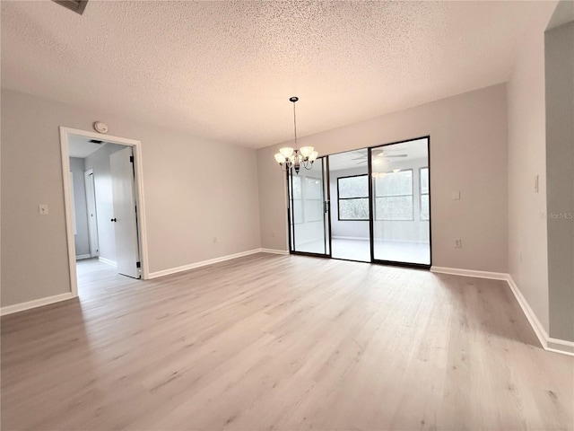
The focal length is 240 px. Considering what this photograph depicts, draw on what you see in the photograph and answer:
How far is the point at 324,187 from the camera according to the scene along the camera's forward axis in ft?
16.7

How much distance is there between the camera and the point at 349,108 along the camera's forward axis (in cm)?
367

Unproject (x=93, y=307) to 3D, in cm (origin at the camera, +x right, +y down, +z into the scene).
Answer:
(-226, 107, 279)

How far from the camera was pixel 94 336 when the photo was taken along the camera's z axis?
2.12 metres

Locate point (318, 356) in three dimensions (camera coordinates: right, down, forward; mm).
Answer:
(228, 1010, 1709)

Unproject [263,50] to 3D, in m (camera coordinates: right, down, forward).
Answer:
(-0.22, -1.54, 2.24)

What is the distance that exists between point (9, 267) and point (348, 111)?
4.83 m

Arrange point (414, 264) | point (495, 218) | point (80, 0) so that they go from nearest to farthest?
point (80, 0), point (495, 218), point (414, 264)

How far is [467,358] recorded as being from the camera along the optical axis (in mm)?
1634

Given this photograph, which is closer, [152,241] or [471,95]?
[471,95]

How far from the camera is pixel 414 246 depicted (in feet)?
13.4

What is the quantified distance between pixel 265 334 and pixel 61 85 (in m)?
3.51

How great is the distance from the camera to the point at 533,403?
1257 millimetres

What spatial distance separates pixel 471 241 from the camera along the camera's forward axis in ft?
11.1

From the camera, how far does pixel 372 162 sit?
431 centimetres

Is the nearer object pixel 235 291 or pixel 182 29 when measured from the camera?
pixel 182 29

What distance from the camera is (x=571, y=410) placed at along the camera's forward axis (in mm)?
1204

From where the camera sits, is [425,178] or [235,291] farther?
[425,178]

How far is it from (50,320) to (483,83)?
576cm

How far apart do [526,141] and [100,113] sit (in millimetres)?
5144

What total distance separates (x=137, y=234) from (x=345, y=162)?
5.38 m

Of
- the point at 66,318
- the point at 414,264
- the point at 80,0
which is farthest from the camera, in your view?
the point at 414,264

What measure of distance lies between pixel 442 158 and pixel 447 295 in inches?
79.4
